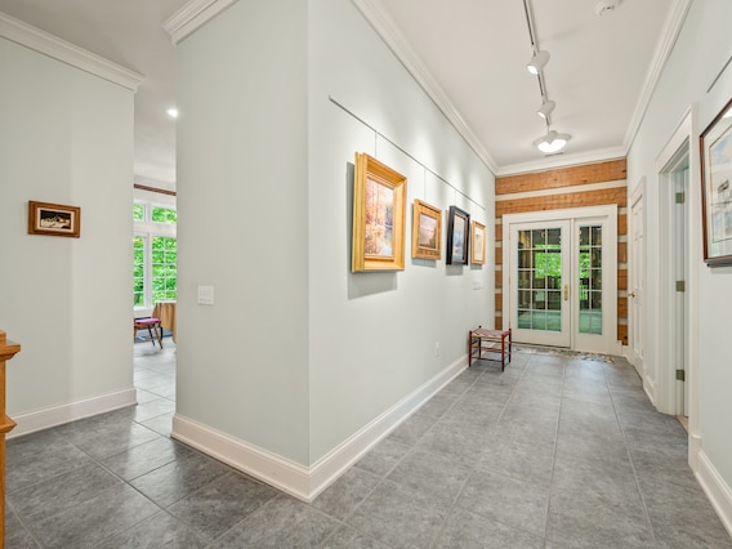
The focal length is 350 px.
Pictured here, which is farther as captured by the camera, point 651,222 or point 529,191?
point 529,191

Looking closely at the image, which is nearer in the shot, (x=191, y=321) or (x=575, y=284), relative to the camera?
(x=191, y=321)

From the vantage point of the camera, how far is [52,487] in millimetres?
1949

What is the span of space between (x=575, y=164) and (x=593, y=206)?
75 cm

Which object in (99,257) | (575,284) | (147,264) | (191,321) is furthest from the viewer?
(147,264)

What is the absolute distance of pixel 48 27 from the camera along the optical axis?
104 inches

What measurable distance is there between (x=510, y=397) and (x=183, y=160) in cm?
346

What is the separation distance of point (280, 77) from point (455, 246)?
8.68 ft

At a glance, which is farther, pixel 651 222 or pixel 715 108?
pixel 651 222

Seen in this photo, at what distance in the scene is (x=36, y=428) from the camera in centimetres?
265

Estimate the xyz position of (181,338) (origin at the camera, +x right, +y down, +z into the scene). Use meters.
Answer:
(-1.35, 0.47, 2.57)

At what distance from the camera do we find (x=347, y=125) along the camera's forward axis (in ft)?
7.27

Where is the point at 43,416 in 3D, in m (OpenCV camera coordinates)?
(-2.47, 1.09, 2.69)

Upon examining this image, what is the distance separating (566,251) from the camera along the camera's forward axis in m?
5.50

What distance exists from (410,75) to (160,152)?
4311 millimetres

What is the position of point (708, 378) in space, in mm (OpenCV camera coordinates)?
(1917, 581, 1983)

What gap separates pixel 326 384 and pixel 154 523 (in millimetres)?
1017

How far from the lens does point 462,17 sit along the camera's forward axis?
102 inches

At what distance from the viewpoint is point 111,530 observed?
5.33ft

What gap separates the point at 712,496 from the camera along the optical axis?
1851mm

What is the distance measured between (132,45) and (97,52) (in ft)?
1.15

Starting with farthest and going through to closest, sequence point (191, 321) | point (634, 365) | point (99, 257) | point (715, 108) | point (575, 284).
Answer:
point (575, 284)
point (634, 365)
point (99, 257)
point (191, 321)
point (715, 108)

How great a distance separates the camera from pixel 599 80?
136 inches
